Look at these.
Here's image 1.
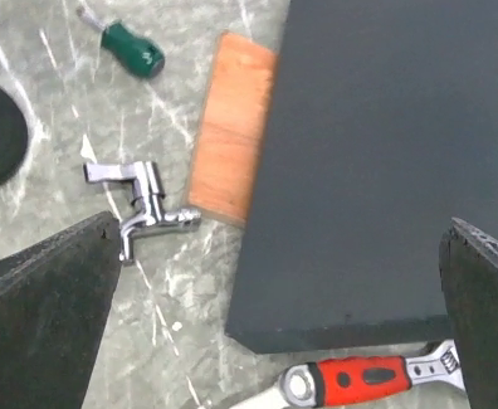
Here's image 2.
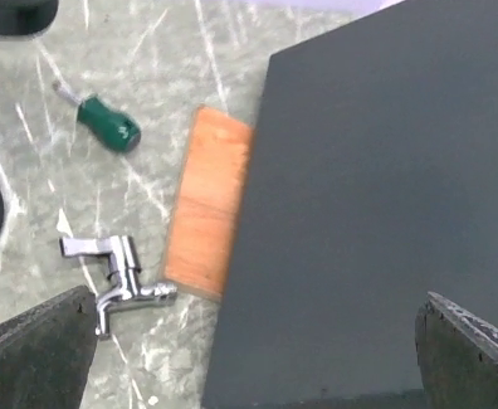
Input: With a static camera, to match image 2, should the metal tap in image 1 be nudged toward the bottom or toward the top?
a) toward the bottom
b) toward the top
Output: a
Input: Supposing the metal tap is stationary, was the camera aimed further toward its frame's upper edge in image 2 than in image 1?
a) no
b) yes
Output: b
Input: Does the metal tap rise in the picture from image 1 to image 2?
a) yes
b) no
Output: b
